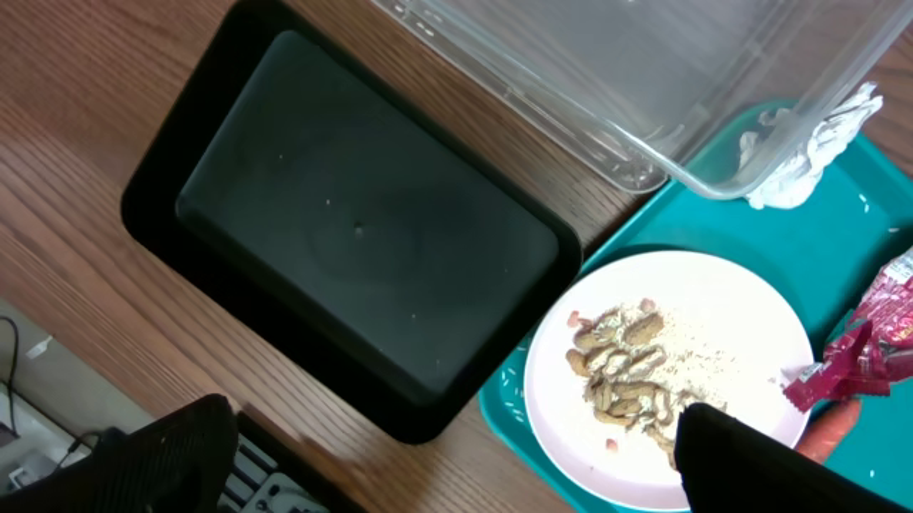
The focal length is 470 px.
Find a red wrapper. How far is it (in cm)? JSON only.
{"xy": [870, 342], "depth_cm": 29.4}
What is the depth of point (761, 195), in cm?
28.0
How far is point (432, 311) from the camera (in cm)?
33.8
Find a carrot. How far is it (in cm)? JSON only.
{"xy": [826, 426], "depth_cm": 30.7}
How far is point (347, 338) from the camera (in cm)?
34.9
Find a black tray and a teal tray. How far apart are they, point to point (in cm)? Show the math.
Black tray: pixel (343, 244), depth ≈ 33.7 cm
Teal tray: pixel (890, 214), depth ≈ 29.3 cm
Offset across the image ≈ 36.0 cm
Depth offset = 33.7 - 29.3 = 4.4 cm
Straight-line distance = √(offset across the image² + depth offset²) = √(36.0² + 4.4²) = 36.3 cm
